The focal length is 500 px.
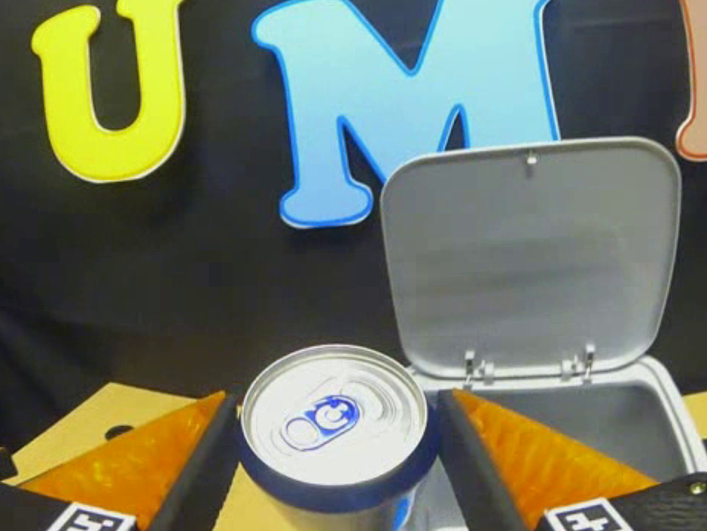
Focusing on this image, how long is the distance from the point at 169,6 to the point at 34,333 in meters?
0.687

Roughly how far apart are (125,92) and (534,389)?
595 mm

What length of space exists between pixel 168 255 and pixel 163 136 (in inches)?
7.31

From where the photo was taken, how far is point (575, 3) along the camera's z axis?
1.330ft

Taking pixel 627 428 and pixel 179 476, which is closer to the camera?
pixel 179 476

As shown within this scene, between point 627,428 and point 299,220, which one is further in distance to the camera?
point 299,220

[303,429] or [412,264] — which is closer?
[303,429]

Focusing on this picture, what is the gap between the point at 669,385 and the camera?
274mm

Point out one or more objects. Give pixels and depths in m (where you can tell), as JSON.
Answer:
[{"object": "pop can", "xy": [340, 437], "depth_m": 0.135}, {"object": "garbage bin", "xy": [561, 420]}]

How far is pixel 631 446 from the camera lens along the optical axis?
0.326m

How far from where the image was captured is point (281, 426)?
13.8cm

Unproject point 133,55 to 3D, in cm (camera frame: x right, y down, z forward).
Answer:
(-28.5, -29.6, 52.4)

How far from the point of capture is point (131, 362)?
73.8 cm

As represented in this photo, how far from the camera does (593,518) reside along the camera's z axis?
73 mm

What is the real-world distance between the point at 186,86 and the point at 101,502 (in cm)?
56.1

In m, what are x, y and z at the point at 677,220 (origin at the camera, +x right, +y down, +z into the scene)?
(0.202, -0.023, 0.255)

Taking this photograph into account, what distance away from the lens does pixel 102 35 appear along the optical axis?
0.521 meters

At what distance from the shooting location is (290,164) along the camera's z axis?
0.543 meters
